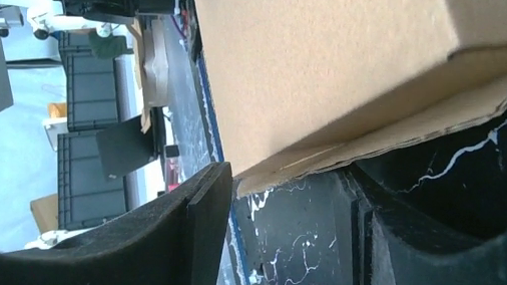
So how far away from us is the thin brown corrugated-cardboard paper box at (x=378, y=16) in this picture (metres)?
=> 0.076
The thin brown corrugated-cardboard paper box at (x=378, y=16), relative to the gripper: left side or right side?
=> right
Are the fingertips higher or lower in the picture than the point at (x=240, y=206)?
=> higher
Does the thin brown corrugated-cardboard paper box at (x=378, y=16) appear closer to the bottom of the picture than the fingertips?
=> no
